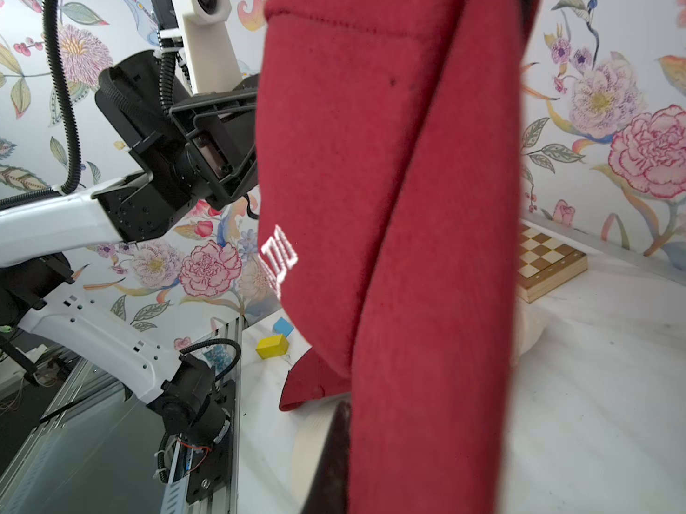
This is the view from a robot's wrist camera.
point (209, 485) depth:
19.9 inches
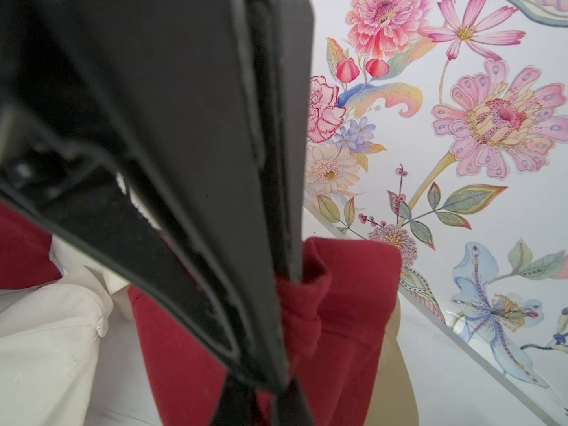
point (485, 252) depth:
18.6 inches
